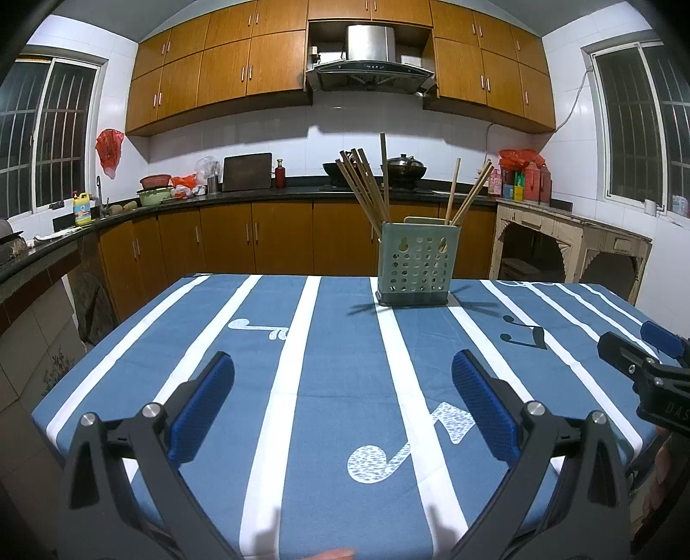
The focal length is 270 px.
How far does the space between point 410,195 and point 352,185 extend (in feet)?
4.05

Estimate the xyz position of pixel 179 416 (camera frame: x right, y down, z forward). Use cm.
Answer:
(-5.5, 4.5, 6.6)

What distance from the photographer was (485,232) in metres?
1.54

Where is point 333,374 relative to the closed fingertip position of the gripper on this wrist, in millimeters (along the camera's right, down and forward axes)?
(-13, 73, 160)

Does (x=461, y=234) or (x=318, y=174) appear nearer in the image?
(x=461, y=234)

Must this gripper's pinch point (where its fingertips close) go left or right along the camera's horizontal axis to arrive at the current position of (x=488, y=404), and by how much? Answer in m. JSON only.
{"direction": "right", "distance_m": 0.053}

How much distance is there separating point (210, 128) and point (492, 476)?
258.6cm

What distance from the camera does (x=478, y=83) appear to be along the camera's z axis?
4.399 feet

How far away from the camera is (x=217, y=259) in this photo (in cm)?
163.8

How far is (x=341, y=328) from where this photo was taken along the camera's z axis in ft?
1.27

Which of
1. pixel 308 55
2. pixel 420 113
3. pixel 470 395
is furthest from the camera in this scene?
pixel 420 113

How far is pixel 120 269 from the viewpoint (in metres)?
1.17

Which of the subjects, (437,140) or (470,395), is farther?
(437,140)

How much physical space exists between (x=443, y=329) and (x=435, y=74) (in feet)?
6.16

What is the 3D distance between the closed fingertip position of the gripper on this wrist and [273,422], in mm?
149

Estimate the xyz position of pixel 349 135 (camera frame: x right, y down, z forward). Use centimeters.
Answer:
(3.7, -115.0, 186.2)

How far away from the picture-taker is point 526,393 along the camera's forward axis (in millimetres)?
236

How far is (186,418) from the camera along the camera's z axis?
68 millimetres

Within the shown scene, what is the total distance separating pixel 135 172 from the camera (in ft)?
5.70

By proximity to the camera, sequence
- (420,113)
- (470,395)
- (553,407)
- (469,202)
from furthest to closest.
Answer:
(420,113) → (469,202) → (553,407) → (470,395)

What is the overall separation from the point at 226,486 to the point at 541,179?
7.943 feet

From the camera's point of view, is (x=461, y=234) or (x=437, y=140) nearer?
(x=461, y=234)

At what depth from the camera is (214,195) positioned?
5.655 ft

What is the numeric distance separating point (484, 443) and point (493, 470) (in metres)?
0.03

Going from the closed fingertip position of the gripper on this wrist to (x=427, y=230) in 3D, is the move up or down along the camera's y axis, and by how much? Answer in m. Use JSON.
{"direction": "up", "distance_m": 0.115}

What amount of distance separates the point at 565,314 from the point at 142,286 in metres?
2.08

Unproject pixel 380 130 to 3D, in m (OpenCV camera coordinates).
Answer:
(0.286, -1.194, 1.843)
